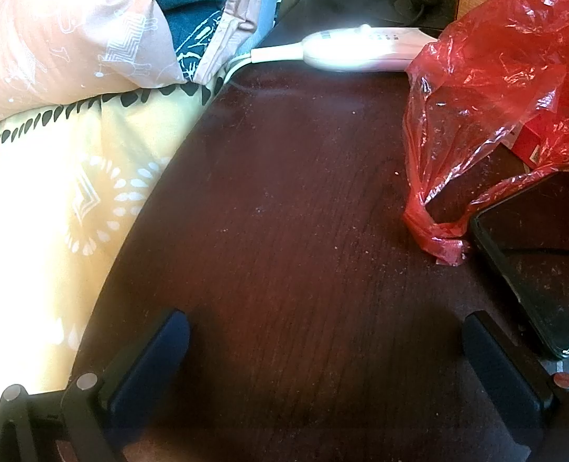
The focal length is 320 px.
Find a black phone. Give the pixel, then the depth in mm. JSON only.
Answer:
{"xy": [549, 259], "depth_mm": 106}

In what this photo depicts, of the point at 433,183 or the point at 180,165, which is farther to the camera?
the point at 180,165

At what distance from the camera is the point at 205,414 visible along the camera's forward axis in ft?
0.330

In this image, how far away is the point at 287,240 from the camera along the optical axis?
136mm

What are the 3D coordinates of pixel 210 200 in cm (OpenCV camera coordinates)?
(-3.6, -1.4, 15.3)

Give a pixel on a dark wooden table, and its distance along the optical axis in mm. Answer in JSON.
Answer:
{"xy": [287, 207], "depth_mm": 144}

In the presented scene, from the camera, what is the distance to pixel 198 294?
128 mm

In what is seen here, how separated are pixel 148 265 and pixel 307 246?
7.3cm

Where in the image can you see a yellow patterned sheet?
(25, 207)

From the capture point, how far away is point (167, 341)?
0.310 ft

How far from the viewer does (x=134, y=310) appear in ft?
0.412

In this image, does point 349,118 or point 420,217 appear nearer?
point 420,217

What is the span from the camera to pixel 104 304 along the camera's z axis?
5.09 inches

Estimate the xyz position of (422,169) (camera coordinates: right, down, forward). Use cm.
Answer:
(5.8, -2.6, 12.8)

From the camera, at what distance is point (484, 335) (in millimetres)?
81

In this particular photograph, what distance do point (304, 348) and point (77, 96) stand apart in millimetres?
230

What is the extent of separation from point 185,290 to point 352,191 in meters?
0.085

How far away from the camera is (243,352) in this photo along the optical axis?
0.113m

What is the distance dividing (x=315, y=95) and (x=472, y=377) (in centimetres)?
17.3

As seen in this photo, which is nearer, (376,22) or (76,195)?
(76,195)
